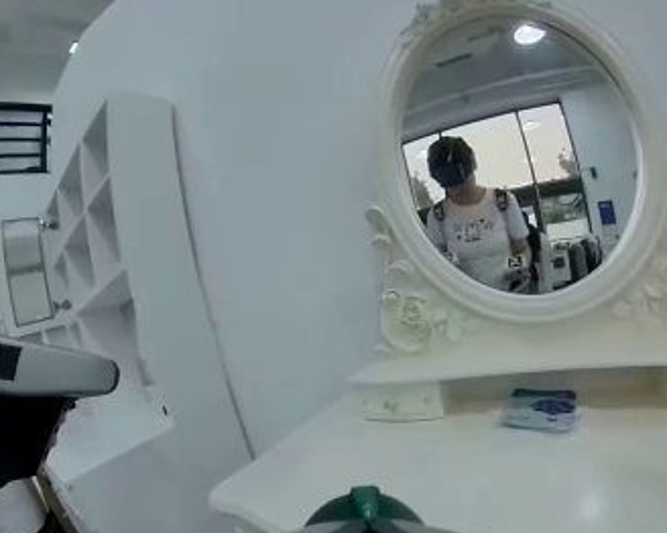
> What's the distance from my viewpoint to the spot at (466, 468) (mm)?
About 303mm from the camera.
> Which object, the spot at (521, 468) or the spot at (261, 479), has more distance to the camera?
The spot at (261, 479) is the more distant one.
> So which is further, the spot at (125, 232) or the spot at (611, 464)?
The spot at (125, 232) is more distant.
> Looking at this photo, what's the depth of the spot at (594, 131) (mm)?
Looks like 475mm.
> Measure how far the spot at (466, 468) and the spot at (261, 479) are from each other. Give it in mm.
Looks like 312mm.
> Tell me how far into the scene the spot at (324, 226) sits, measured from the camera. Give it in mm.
775mm from the camera.
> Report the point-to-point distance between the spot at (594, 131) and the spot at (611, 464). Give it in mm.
About 578mm.
